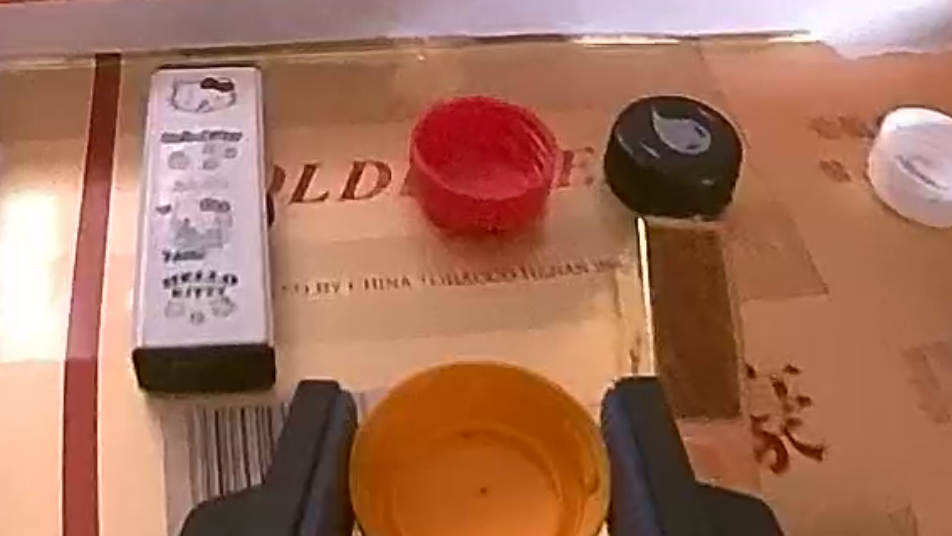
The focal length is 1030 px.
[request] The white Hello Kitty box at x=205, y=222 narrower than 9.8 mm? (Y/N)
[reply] N.
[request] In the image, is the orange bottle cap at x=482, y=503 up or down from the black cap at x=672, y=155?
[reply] Down.
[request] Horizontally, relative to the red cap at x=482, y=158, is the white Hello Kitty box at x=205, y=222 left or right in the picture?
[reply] Left.
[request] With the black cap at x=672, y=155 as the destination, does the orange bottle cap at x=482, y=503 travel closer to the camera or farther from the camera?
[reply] Farther.
